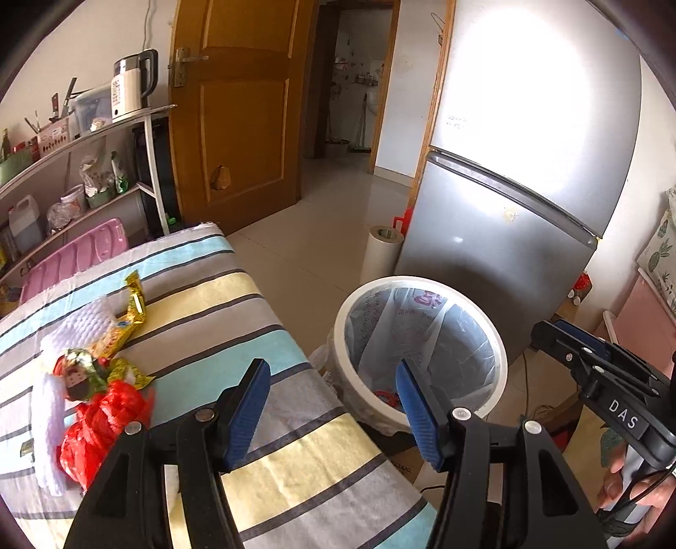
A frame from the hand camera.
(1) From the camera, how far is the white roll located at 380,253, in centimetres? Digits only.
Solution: 92.0
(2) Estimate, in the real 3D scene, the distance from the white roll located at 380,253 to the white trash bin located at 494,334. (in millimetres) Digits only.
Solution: 636
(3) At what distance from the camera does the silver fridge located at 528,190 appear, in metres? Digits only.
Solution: 0.413
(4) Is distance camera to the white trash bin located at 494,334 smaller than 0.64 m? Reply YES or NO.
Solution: YES
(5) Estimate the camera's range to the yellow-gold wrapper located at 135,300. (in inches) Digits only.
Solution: 8.4
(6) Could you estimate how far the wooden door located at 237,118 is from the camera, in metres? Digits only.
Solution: 0.920
